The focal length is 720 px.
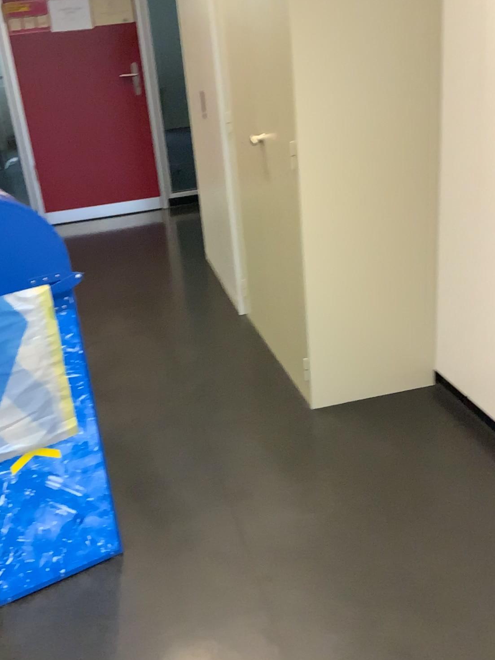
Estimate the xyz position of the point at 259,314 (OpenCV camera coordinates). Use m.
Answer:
(0.06, -0.07, 3.31)

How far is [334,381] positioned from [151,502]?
33.0 inches

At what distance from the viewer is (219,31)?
3024mm

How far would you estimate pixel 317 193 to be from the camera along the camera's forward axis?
2401 millimetres

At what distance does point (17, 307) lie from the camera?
169cm

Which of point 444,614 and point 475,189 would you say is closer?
point 444,614

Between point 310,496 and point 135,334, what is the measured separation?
1.53 m

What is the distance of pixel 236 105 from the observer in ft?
9.94

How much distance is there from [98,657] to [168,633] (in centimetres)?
18

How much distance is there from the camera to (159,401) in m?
2.86

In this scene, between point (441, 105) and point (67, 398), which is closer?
point (67, 398)

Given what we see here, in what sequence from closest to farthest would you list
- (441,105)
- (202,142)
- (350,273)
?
1. (441,105)
2. (350,273)
3. (202,142)

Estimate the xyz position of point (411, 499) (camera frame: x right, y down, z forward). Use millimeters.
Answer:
(494, 512, 2194)

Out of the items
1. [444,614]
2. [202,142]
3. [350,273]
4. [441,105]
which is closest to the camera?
[444,614]

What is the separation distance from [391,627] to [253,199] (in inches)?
73.7

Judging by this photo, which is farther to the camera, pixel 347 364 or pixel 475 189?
pixel 347 364

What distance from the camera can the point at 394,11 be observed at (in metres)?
2.24

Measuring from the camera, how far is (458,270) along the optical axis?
2.49 meters

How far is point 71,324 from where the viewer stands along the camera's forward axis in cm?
180

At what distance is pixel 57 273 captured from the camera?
5.66 ft

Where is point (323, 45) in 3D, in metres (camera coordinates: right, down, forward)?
(0.24, -0.89, 2.22)

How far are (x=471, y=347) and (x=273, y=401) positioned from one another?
0.77 metres

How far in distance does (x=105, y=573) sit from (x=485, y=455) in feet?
4.13
